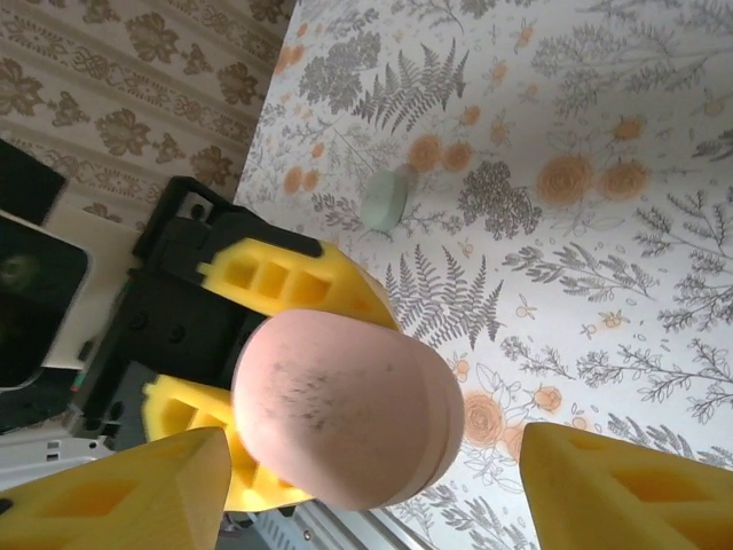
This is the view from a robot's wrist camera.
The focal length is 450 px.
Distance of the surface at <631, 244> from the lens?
29.8 centimeters.
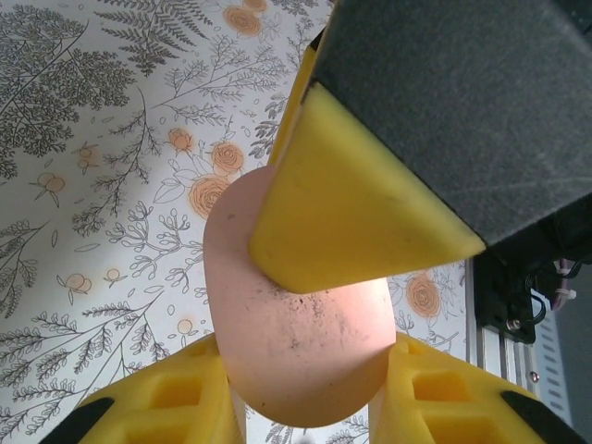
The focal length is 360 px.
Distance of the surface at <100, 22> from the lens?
29.6 centimeters.
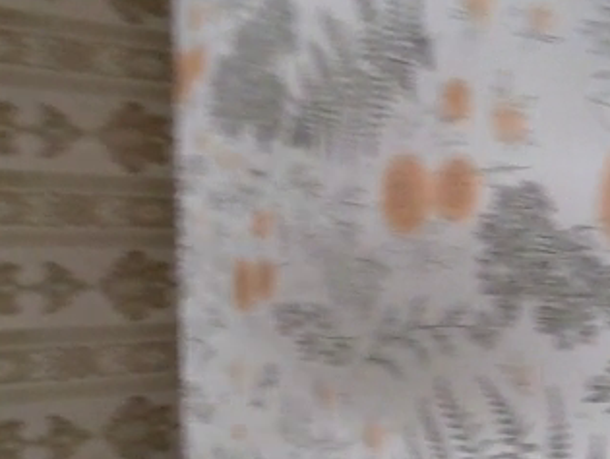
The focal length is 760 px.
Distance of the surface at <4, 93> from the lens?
70.9 centimeters.
